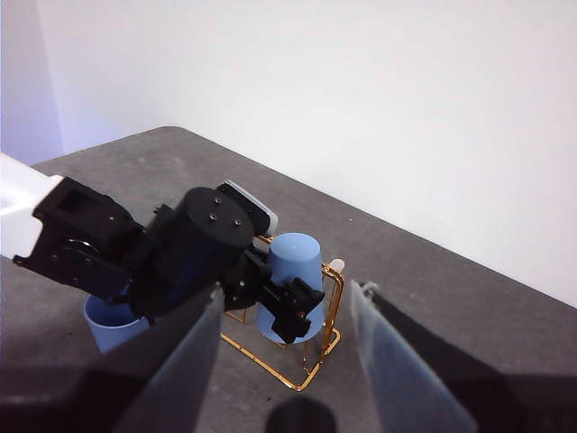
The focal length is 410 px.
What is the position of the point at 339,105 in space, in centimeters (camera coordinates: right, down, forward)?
(9.3, -23.3, 86.8)

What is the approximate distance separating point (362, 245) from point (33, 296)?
58.5 cm

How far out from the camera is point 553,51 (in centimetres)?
62.8

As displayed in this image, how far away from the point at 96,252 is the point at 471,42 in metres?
0.666

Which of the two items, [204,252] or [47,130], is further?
[47,130]

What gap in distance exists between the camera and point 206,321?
10.3cm

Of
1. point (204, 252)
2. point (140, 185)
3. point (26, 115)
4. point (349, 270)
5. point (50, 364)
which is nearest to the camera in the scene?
point (204, 252)

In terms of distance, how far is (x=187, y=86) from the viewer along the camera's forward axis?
3.529 ft

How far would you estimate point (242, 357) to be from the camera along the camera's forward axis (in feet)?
1.939

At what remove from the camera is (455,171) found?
794 mm

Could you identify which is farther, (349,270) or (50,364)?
(349,270)

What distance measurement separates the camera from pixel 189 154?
104.5cm

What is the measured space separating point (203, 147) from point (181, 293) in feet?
2.772

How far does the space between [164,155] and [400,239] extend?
60.8 centimetres

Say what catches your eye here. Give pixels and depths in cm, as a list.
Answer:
- rack (331, 311): 55.7 cm

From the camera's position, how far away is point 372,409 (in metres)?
0.557

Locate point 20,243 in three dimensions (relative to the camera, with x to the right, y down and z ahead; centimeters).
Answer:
(-19.0, 1.9, 28.1)

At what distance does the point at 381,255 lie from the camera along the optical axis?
825mm
